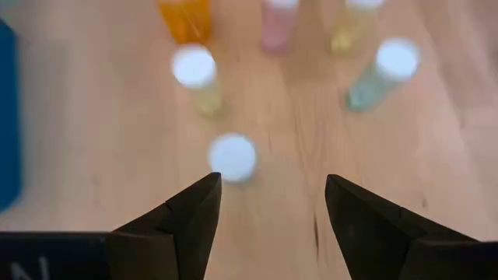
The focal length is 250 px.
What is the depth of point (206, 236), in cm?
8.5
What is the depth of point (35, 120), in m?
0.212
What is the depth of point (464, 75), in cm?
21.7
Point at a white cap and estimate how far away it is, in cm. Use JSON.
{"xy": [232, 152], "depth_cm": 13.7}
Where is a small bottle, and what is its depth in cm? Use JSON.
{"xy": [194, 64], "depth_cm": 15.1}
